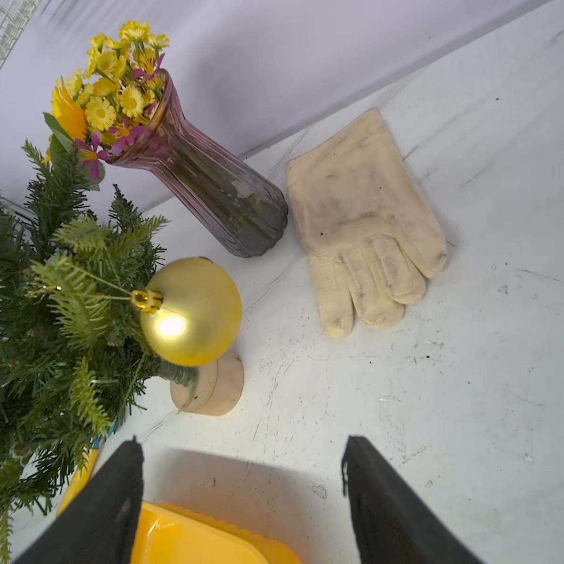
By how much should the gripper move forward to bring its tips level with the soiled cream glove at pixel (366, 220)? 10.6 in.
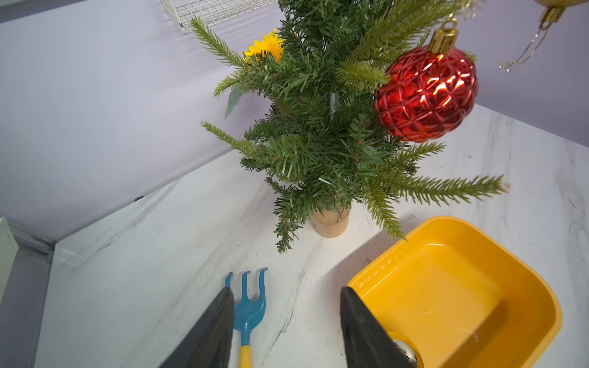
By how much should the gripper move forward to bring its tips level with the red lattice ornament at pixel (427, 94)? 2.7 in.
